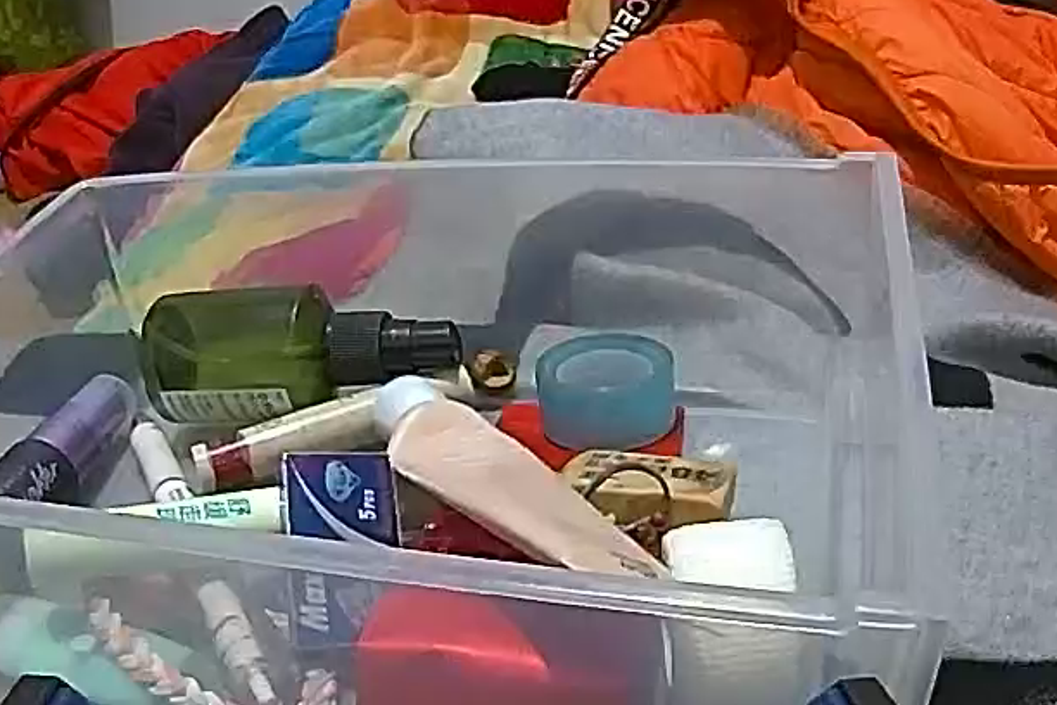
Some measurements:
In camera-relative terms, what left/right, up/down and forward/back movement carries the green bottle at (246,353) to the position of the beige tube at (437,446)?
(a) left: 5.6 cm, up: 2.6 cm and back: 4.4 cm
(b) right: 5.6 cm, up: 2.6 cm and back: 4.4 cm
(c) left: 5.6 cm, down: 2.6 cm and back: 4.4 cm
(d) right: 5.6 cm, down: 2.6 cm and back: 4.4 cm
d
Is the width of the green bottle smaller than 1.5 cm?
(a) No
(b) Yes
a
